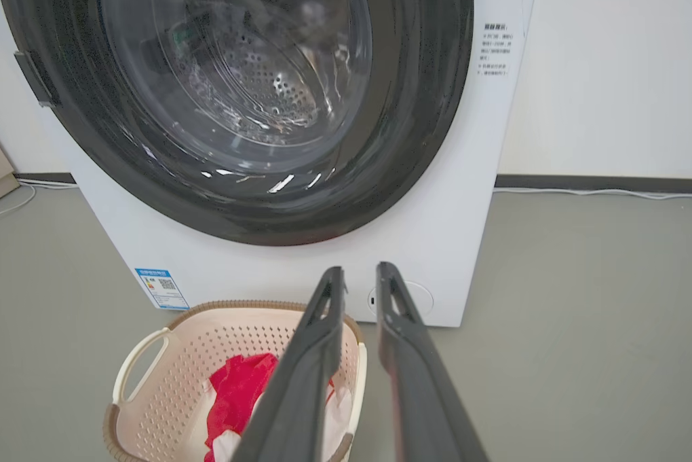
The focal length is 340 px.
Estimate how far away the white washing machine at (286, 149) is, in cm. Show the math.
Actual size ~ 60.6 cm
Edges: (60, 149), (500, 149)
Size in pixels = 500 - 60 = 440 px
Depth = focal length * actual size / size in pixels = 340 * 60.6 / 440 = 46.8 cm
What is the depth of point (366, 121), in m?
0.401
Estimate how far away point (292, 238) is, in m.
0.499
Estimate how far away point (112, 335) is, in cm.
68.4
